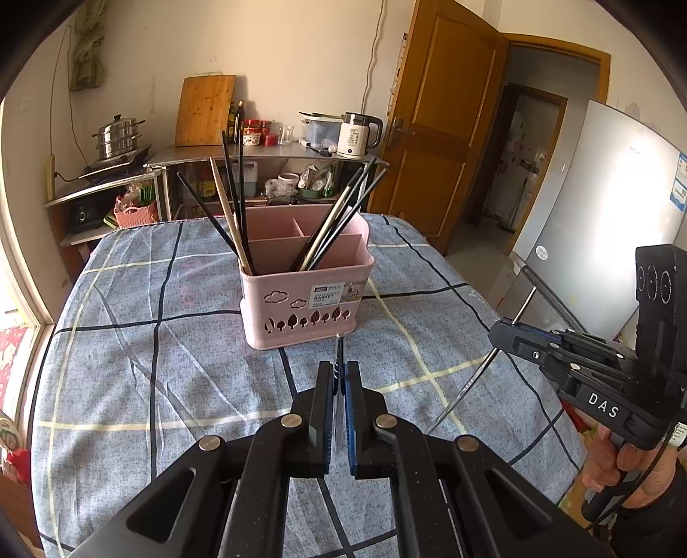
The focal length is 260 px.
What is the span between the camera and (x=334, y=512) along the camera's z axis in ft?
0.600

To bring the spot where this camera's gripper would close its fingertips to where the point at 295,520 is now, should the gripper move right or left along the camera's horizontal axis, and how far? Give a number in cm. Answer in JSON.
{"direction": "left", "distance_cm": 3.9}

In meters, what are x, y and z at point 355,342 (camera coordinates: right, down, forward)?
(0.019, 0.054, 0.341)

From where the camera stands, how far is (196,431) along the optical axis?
212 millimetres

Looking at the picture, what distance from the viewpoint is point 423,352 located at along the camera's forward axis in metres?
0.343

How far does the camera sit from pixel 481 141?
4.574 feet

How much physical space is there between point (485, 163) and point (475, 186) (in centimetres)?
33.7

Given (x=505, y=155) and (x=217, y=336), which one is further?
(x=505, y=155)

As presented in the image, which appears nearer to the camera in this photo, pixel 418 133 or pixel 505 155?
pixel 418 133

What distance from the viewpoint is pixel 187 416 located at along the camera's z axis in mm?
219

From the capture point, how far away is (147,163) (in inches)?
32.34

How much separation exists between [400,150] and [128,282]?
4.797 feet

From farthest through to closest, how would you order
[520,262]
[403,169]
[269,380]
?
[520,262]
[403,169]
[269,380]

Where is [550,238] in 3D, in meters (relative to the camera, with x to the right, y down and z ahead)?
(0.782, -0.233, 0.734)

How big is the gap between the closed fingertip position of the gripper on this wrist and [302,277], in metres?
0.148

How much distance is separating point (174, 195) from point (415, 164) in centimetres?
138.1

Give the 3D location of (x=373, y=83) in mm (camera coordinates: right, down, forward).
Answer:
(212, -1396, 1266)

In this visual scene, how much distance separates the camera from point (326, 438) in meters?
0.076

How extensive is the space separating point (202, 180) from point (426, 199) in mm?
1413

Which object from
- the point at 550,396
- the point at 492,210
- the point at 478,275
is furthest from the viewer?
the point at 492,210

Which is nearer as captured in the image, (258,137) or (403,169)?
(258,137)

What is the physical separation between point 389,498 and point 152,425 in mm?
249

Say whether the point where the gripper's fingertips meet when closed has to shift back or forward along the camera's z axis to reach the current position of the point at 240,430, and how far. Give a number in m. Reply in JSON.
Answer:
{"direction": "forward", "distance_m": 0.096}

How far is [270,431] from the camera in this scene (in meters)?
0.072

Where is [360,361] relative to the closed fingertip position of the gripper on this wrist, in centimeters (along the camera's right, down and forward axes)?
(2.5, 4.0, 19.1)

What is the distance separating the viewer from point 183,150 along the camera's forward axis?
1031 mm
